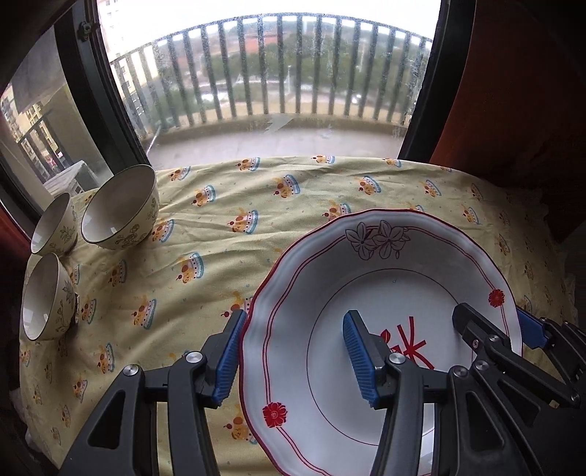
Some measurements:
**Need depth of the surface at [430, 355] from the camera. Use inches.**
Approx. 4.4 in

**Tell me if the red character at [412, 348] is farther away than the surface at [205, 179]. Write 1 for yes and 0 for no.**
0

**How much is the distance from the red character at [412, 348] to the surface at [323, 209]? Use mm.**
Approx. 200 mm

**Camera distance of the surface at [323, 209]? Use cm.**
Approx. 27.6 cm

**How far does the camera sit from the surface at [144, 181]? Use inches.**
Approx. 9.3 in

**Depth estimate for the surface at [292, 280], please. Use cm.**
Approx. 11.9 cm

